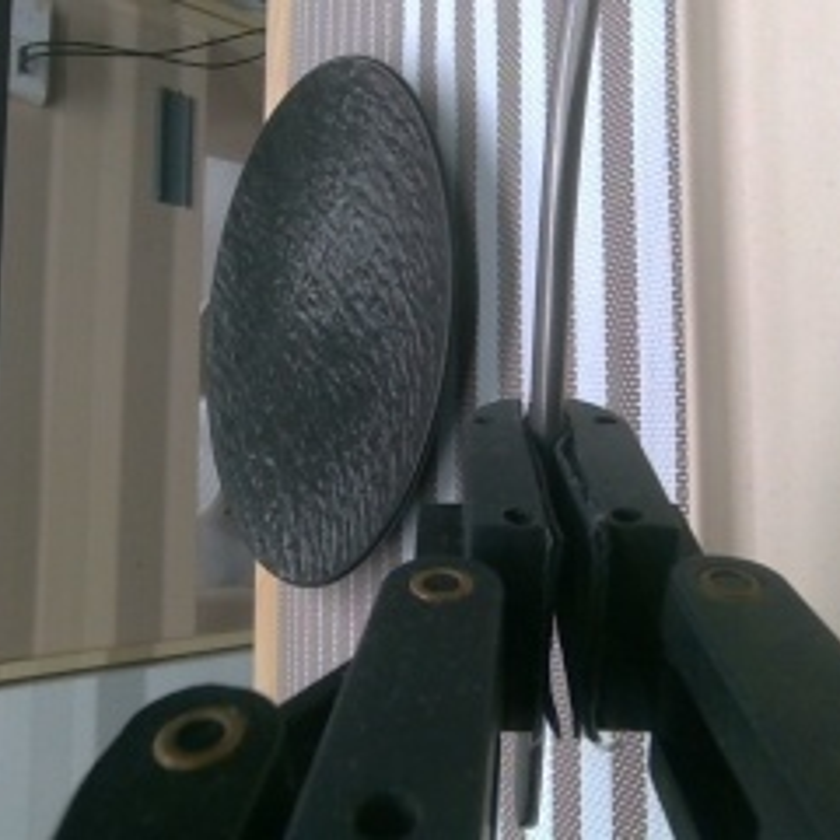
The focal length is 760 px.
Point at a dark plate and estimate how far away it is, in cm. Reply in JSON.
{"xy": [327, 323], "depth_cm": 31.7}
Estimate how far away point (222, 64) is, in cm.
139.8
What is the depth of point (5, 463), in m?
1.151
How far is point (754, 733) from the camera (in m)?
0.052
